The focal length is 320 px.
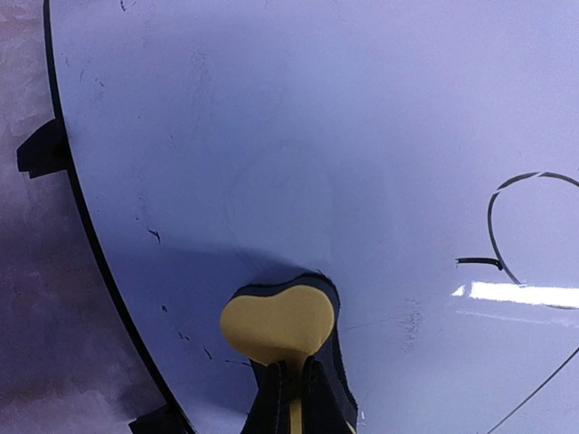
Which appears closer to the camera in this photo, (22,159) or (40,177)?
(22,159)

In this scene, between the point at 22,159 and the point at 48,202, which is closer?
the point at 22,159

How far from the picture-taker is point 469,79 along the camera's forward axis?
94 millimetres

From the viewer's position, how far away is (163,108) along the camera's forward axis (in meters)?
0.12

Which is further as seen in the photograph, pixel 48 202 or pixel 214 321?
pixel 48 202

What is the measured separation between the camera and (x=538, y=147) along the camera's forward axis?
0.09 meters

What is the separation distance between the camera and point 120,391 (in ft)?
0.44

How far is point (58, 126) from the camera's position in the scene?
12.5 centimetres

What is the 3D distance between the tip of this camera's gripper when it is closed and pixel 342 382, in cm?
2.7

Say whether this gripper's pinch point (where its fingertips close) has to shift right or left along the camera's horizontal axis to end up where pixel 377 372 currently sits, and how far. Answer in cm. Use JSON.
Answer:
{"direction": "right", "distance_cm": 3.2}

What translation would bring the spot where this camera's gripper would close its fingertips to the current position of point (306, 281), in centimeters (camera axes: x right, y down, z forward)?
(0.4, -3.1, 0.3)

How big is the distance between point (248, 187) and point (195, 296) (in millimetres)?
47

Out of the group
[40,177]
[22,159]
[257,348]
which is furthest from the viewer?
[40,177]

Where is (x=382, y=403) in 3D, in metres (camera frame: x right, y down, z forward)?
(0.036, 0.074, 0.108)

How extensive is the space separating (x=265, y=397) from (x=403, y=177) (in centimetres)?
7.7

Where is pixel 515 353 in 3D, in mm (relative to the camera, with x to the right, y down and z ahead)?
(86, 52, 94)

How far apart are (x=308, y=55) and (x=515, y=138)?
0.260 feet

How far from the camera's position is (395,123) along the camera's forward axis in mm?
99

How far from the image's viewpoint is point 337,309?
0.10 meters

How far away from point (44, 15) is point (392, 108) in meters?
0.22

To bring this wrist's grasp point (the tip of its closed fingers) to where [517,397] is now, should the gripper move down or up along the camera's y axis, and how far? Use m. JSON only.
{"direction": "down", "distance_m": 0.024}

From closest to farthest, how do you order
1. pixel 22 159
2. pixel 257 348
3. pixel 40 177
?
pixel 257 348
pixel 22 159
pixel 40 177

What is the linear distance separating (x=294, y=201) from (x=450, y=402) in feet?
0.33

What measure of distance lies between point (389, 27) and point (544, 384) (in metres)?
0.16

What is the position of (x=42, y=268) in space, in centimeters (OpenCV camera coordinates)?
(-13.0, 2.6, 13.1)

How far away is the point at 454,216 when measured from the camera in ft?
0.31

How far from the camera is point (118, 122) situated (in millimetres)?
122
